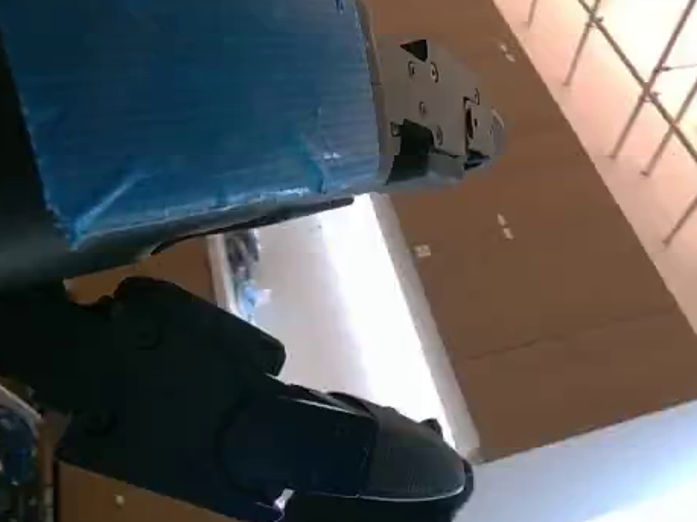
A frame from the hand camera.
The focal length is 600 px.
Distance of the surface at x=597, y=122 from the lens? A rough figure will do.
approx. 2.8 m
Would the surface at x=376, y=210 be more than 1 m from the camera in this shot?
yes
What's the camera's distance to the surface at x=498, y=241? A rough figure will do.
approx. 2.0 m
